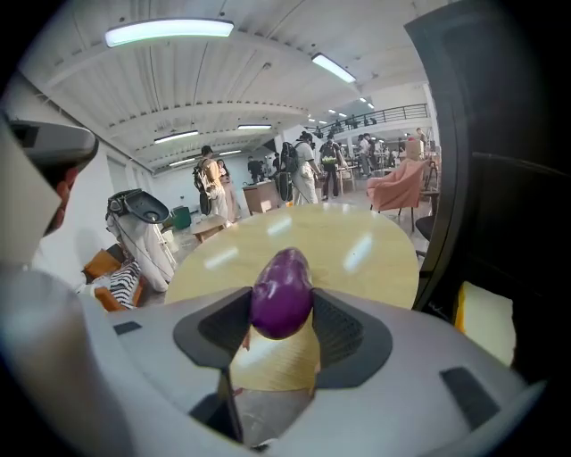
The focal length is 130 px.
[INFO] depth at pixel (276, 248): 0.31 metres
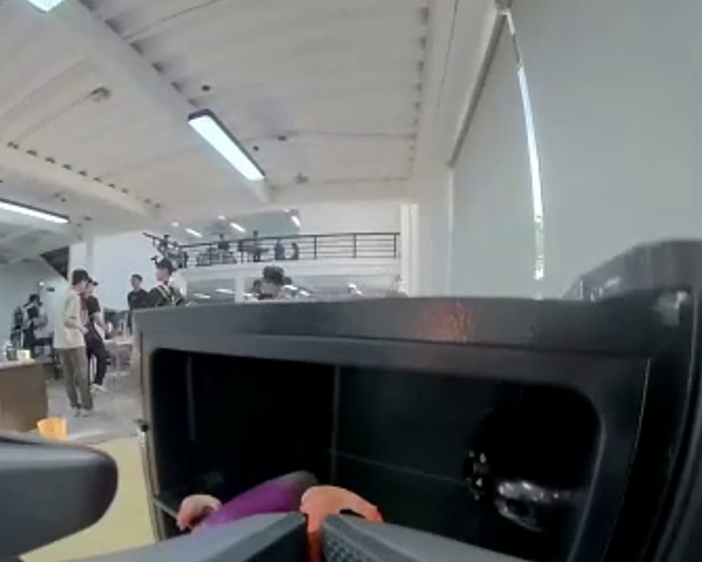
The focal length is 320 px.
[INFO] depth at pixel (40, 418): 1.72 metres
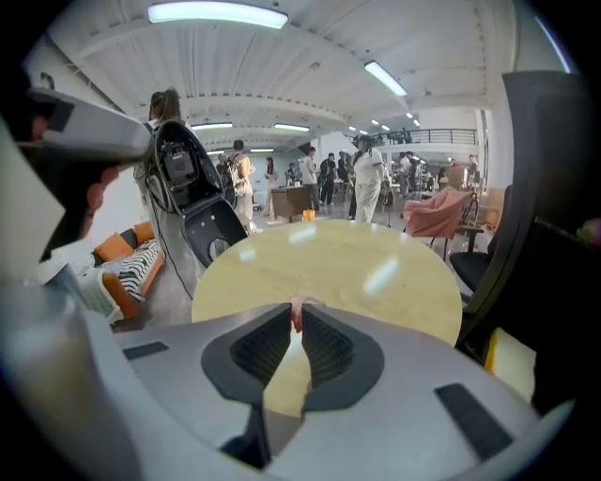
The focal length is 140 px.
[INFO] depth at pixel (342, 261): 0.31 metres
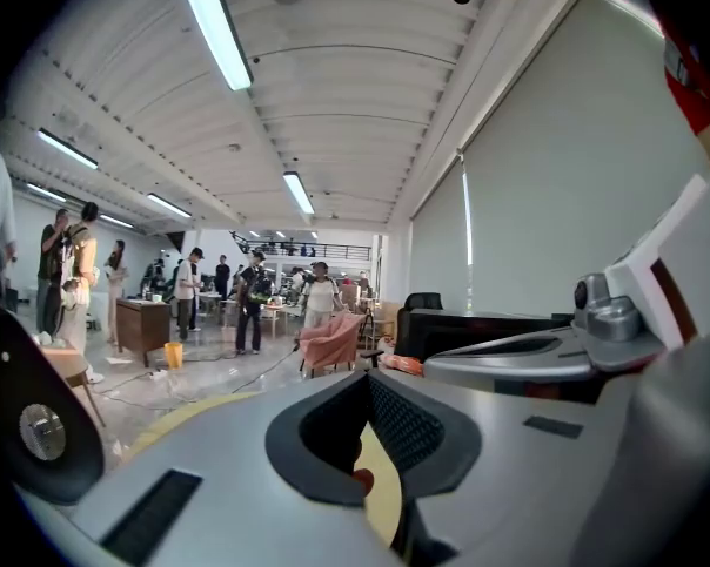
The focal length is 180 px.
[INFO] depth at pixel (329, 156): 2.06 metres
